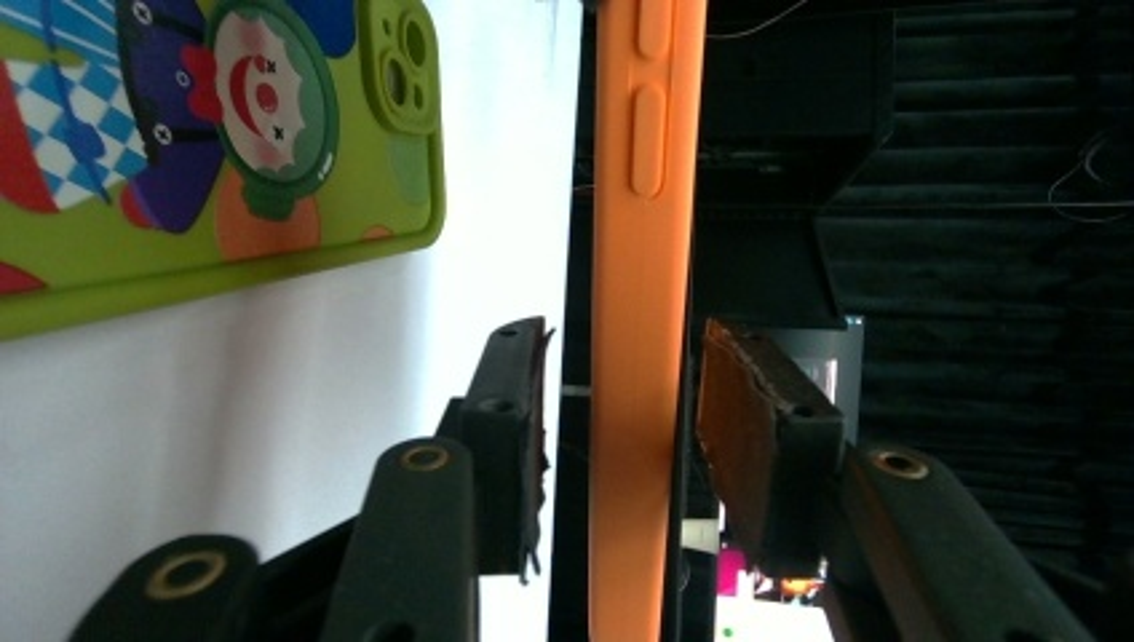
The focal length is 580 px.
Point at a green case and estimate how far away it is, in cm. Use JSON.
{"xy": [228, 148], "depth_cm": 10.6}
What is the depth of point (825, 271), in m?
1.524
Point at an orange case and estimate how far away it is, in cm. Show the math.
Location: (645, 268)
Edge pixels: (591, 319), (685, 322)
Size in the image = √((685 − 591)² + (322 − 319)²) = 94 px
Real size ≈ 1.5 cm
Distance from the camera = focal length × real size ÷ size in the image = 580 × 1.5 ÷ 94 = 9.3 cm
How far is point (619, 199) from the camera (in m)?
0.089
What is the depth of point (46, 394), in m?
0.088
